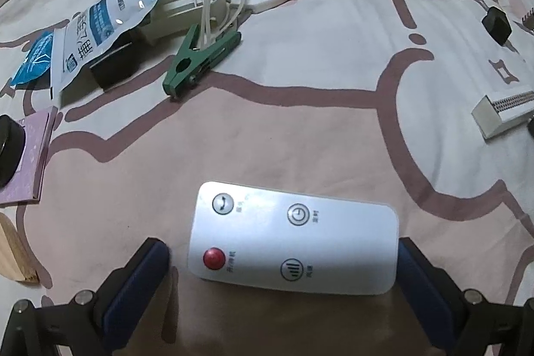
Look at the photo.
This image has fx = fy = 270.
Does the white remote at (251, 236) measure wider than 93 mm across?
no
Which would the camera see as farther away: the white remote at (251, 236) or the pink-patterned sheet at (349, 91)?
The pink-patterned sheet, by depth.
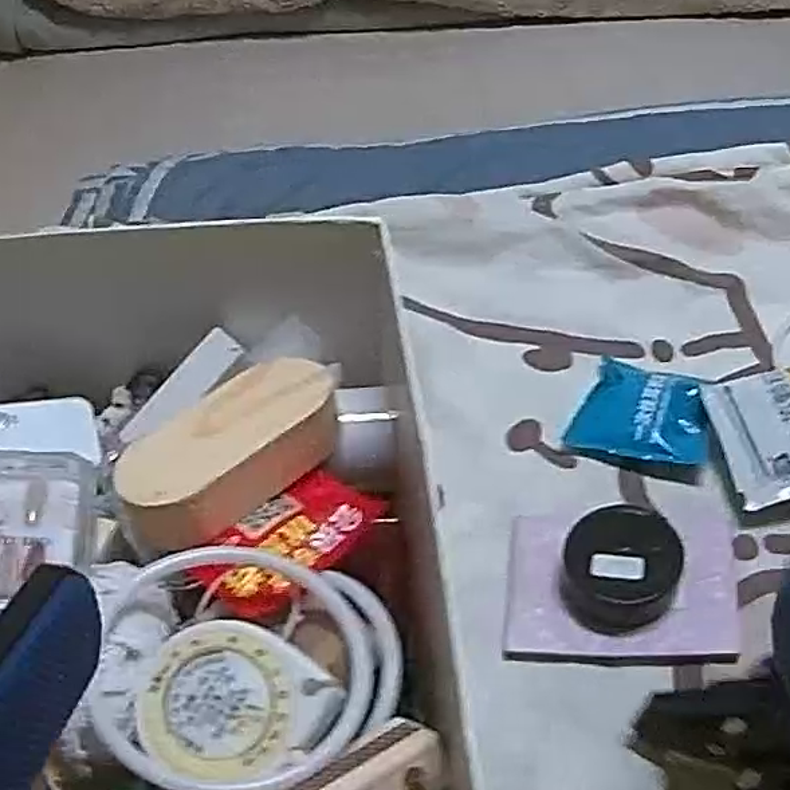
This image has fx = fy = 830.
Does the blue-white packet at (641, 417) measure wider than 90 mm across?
no
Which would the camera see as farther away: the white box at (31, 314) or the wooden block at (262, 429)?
The white box, by depth.
